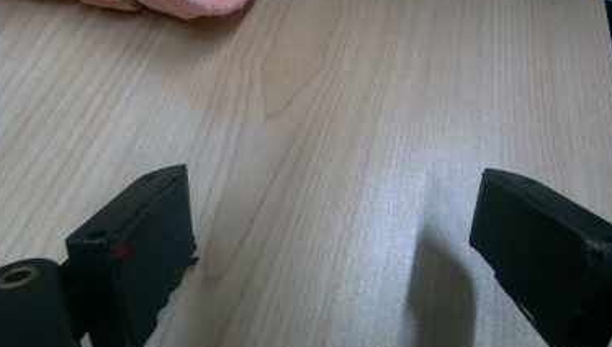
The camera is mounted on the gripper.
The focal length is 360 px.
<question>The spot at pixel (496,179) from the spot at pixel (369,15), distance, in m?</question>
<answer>0.098</answer>
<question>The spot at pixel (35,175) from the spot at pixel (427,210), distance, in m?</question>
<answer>0.124</answer>
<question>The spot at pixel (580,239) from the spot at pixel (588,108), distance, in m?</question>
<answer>0.098</answer>
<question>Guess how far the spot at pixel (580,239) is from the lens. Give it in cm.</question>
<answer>6.2</answer>
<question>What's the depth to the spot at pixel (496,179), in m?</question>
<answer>0.083</answer>
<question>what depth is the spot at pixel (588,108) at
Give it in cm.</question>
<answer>13.3</answer>
